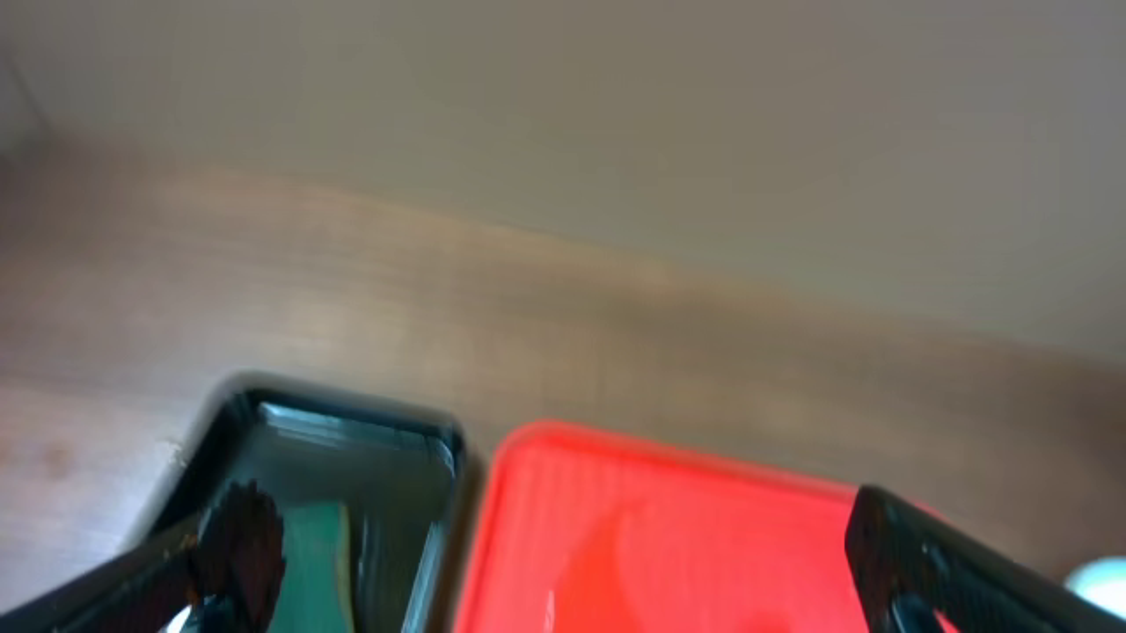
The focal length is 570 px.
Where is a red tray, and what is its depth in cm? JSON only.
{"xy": [646, 537], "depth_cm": 44.8}
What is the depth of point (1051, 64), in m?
0.43
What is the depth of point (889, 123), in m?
0.47
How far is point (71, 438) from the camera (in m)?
0.41
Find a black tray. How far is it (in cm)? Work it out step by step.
Pixel: (365, 451)
Endpoints: (202, 435), (449, 543)
Apparent size = √((449 - 202)² + (543 - 435)²) = 270 px
True size ≈ 19.4 cm
Distance from the camera = focal length × true size / apparent size = 570 × 19.4 / 270 = 41.0 cm
